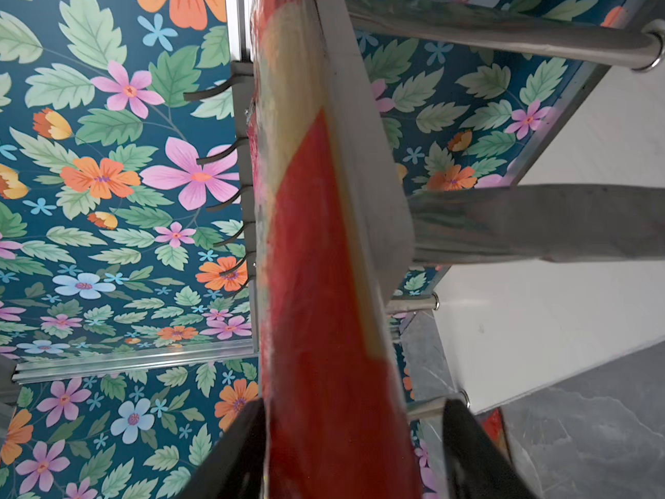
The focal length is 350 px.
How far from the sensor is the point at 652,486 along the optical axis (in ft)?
1.149

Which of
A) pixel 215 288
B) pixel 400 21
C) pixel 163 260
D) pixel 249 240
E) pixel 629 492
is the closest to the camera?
pixel 400 21

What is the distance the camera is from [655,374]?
338 millimetres

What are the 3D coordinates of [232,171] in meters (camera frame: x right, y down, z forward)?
(-0.137, -0.103, 0.478)

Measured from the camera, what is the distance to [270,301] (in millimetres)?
90

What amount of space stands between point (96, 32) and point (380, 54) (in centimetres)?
28.1

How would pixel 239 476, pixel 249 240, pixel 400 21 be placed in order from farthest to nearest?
pixel 249 240 > pixel 400 21 > pixel 239 476

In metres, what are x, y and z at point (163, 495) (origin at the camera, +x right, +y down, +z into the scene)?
(-0.361, 0.490, 0.812)

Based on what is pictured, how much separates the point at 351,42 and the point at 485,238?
0.097 meters

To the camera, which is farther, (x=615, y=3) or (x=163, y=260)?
(x=163, y=260)

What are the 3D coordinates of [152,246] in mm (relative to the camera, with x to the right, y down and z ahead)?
(-289, -8, 578)

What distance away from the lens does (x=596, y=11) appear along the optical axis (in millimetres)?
351

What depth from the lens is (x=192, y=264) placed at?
0.637 m

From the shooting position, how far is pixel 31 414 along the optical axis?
0.848m

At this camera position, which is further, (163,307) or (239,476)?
(163,307)

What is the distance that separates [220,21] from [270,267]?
1.069 ft

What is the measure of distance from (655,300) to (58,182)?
2.104 ft

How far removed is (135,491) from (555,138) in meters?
0.996

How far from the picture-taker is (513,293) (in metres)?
0.439

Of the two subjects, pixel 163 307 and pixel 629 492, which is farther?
pixel 163 307

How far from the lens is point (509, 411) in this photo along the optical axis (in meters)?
0.558

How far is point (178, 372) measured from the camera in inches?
36.70

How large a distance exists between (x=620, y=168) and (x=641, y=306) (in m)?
0.114
